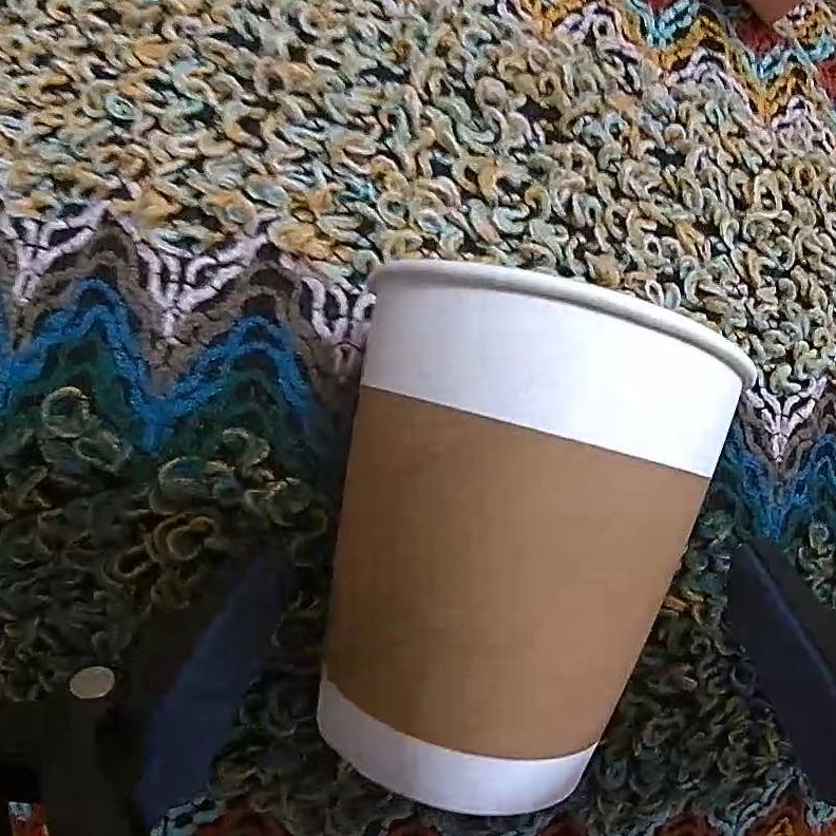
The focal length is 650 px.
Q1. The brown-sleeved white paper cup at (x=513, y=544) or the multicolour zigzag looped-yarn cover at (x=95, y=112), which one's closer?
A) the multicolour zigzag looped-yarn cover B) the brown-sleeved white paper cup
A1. B

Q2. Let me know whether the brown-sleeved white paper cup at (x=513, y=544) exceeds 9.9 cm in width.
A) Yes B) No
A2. B

